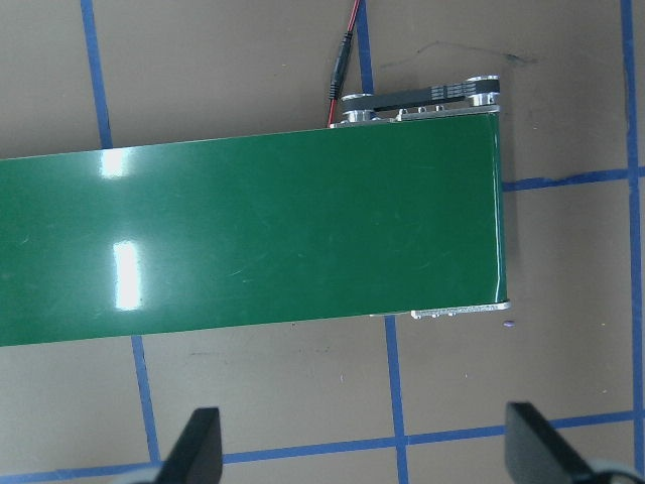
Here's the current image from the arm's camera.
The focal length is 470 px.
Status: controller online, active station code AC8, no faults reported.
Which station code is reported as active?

AC8

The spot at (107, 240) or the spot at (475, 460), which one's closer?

spot at (107, 240)

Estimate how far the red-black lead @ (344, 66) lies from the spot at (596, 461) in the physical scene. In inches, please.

18.2

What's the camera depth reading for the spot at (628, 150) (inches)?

17.0

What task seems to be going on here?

No clear task is visible, as the gripper is open and holding nothing above the work surface.

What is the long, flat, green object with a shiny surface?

It is a green conveyor belt.

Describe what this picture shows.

A green conveyor with a black drive belt at one end lies on a brownish surface marked with a grid of blue lines, with dark gripper fingers at the bottom edge.

